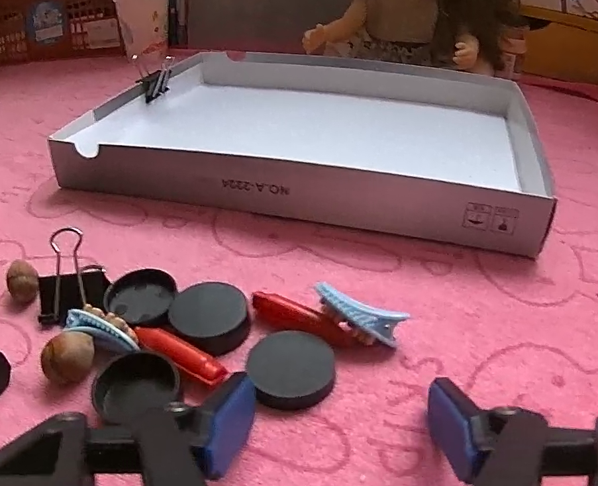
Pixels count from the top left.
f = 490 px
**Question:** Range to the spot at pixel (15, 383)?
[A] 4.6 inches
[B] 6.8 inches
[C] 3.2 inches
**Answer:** B

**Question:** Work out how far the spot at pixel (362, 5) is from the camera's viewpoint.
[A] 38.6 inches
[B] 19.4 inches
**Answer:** B

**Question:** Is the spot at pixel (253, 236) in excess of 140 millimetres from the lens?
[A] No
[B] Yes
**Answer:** B

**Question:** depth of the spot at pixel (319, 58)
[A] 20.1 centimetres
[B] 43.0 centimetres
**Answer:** B

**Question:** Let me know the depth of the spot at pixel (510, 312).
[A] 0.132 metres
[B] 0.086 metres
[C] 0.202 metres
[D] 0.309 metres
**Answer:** C

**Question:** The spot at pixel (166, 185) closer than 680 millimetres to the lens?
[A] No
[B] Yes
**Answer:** B

